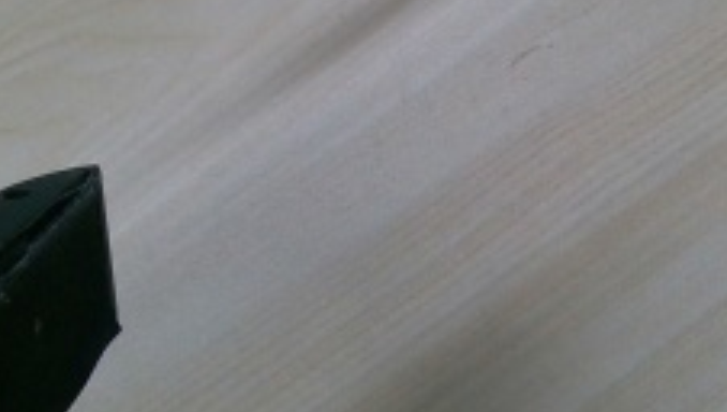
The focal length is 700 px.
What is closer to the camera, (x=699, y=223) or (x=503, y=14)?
(x=699, y=223)

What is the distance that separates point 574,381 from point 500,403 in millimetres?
17

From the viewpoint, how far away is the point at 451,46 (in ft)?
0.579

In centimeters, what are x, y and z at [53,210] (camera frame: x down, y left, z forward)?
(0.0, 3.5, 8.0)

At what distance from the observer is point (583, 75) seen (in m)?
0.170

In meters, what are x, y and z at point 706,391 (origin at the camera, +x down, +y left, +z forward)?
(0.039, -0.073, 0.148)

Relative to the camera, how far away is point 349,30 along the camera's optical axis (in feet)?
0.594

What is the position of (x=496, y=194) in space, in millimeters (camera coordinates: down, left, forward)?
(-3, -32, 165)

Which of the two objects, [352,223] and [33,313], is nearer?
[33,313]

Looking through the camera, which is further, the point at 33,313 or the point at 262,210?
the point at 262,210

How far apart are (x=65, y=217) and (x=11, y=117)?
0.124 m

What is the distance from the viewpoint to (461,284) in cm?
16.0

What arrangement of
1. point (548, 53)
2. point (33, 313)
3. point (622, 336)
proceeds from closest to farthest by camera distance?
point (33, 313) < point (622, 336) < point (548, 53)

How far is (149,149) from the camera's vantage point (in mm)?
179

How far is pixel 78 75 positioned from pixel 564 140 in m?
0.128

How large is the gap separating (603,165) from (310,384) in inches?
3.32

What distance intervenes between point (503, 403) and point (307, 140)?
7.7 cm

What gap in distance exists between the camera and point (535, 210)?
6.40 inches

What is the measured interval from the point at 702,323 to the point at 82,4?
0.178 meters

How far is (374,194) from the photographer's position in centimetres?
16.8

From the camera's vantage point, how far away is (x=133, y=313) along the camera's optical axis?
0.551 feet

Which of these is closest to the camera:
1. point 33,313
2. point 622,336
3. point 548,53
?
point 33,313

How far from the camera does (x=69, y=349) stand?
82 mm
